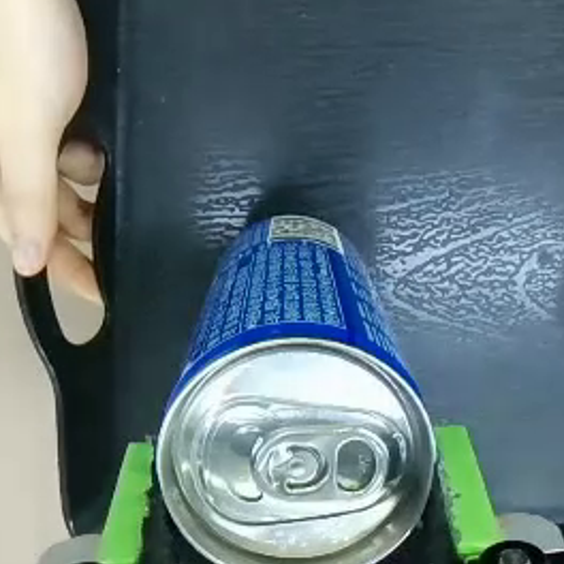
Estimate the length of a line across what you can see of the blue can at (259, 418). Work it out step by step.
True size ~ 4.9 cm
Opposite edges: (157, 466), (397, 356)
Size in pixels = sqrt((397 - 157)**2 + (466 - 356)**2) = 264 px
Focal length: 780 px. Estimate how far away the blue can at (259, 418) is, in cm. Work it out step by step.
Distance = focal length * true size / size in pixels = 780 * 4.9 / 264 = 14.5 cm
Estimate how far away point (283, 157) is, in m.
0.302
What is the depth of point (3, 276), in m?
0.501
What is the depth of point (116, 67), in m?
0.299
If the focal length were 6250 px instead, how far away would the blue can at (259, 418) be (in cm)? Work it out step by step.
Distance = focal length * true size / size in pixels = 6250 * 4.9 / 264 = 116.0 cm
